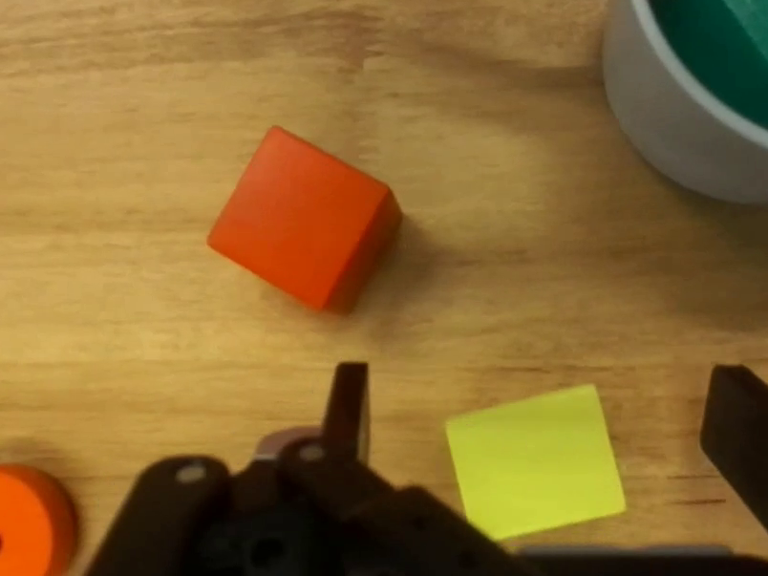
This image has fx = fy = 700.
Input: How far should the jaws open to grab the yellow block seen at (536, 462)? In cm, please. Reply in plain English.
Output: The yellow block seen at (536, 462) is roughly 3.4 cm across.
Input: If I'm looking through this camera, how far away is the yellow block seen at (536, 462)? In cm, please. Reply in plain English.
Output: The estimated depth of the yellow block seen at (536, 462) from the camera is 15.1 cm.
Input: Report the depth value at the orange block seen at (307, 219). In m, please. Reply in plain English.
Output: Along the camera's viewing axis, the orange block seen at (307, 219) is 0.159 m out.
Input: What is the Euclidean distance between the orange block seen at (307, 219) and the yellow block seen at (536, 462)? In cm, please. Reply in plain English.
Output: The vector from the orange block seen at (307, 219) to the yellow block seen at (536, 462) has a length of 7.4 cm.
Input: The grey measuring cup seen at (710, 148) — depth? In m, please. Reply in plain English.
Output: Relative to the camera, the grey measuring cup seen at (710, 148) sits at a depth of 0.139 m.
